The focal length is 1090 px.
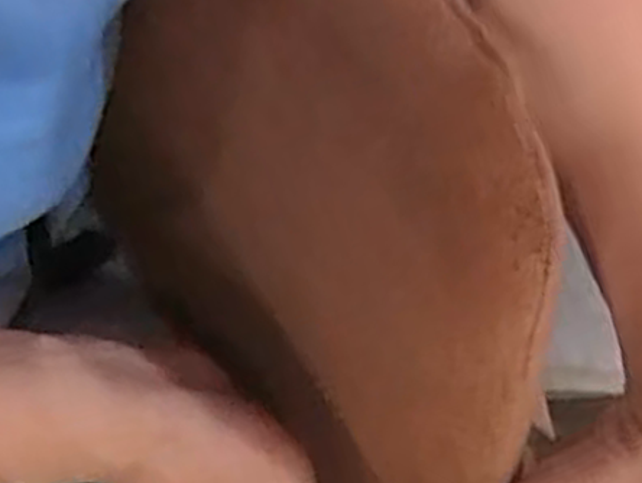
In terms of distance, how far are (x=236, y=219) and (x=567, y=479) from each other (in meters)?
0.173

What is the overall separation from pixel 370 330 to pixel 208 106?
0.436ft

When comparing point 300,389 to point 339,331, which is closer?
point 339,331

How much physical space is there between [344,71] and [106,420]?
15.2 centimetres

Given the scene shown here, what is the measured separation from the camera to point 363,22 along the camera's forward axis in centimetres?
35.8

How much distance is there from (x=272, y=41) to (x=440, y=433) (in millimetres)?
151

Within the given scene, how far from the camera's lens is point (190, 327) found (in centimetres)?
52.7

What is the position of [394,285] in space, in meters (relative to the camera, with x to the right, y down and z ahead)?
(0.024, 0.014, 0.357)

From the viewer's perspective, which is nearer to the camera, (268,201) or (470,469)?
(470,469)

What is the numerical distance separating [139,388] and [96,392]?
16 millimetres

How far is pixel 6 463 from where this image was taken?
1.267ft

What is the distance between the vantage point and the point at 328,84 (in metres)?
0.365

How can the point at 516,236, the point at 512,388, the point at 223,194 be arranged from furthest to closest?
the point at 223,194
the point at 512,388
the point at 516,236

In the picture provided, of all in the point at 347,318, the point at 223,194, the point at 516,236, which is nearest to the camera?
the point at 516,236

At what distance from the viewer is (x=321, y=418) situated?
466mm

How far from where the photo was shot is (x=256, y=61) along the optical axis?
409 mm

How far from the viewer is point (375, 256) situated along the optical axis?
35.9 cm

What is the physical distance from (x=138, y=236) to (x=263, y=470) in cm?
18.5

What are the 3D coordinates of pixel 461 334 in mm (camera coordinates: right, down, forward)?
(44, 29, 341)

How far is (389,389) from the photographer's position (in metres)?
0.387

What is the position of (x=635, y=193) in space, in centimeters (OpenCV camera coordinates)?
(10.8, -1.7, 37.3)

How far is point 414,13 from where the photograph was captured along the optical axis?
13.96 inches

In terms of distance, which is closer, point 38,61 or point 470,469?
point 38,61
